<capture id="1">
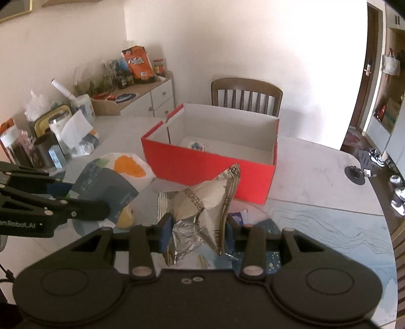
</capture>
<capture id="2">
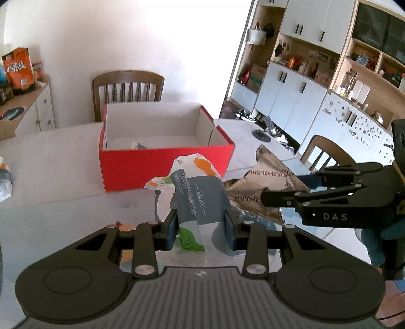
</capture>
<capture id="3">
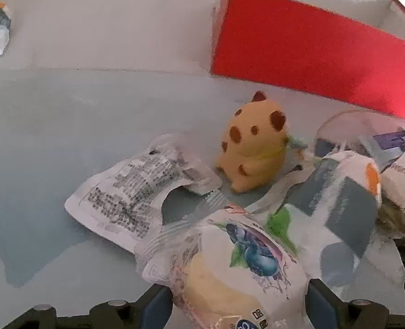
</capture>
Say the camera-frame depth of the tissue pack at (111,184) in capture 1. approximately 6.5 inches
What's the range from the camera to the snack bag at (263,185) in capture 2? approximately 8.4 inches
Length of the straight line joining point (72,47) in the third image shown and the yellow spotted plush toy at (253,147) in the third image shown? approximately 10.7 inches
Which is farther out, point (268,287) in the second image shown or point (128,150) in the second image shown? point (128,150) in the second image shown
